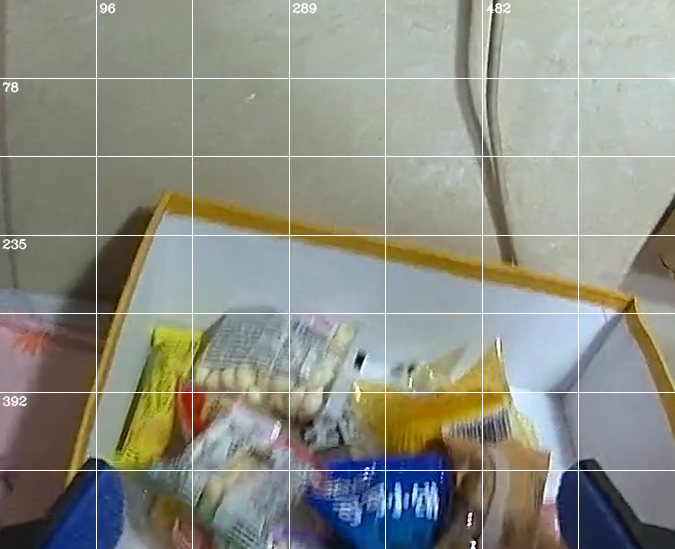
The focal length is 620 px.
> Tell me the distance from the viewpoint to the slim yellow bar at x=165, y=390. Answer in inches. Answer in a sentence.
It's 13.8 inches away.
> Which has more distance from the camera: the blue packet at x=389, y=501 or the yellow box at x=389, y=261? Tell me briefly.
the yellow box
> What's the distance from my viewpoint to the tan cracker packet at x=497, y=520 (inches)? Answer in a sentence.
That's 11.6 inches.
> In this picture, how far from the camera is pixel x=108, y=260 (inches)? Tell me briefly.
About 15.9 inches.
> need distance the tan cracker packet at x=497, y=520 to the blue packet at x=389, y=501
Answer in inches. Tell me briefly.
2.3 inches
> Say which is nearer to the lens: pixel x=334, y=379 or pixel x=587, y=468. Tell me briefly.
Going with pixel x=587, y=468.
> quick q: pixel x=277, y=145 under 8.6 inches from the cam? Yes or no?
no
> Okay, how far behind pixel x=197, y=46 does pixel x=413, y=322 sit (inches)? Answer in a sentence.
The gap is 3.7 inches.
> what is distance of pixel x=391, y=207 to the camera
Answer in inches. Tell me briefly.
Maybe 15.8 inches.
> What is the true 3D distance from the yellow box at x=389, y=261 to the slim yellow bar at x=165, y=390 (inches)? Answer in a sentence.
I get 6.1 inches.
